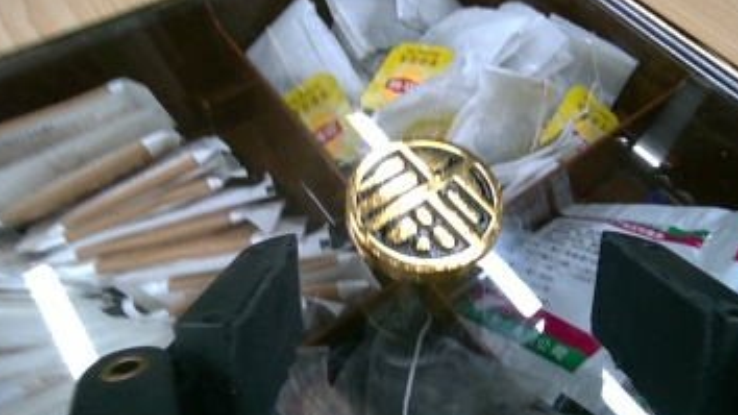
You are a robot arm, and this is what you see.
the gold knob real width:
3.1 centimetres
distance from camera to the gold knob:
9.2 centimetres
